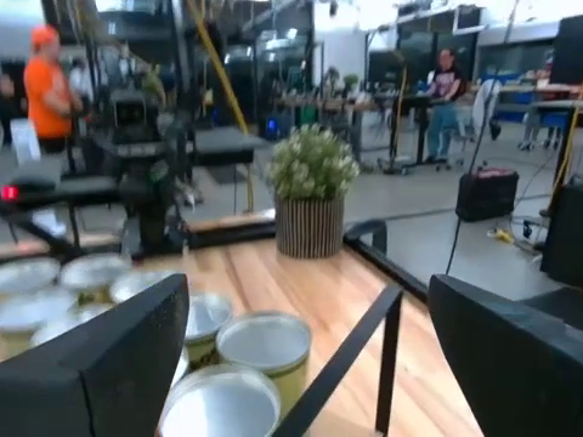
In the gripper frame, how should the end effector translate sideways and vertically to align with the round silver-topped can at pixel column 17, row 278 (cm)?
Move the gripper 26.2 centimetres left and 12.9 centimetres down.

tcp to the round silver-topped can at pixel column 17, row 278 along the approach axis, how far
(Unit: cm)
Looks like 23.6 centimetres.

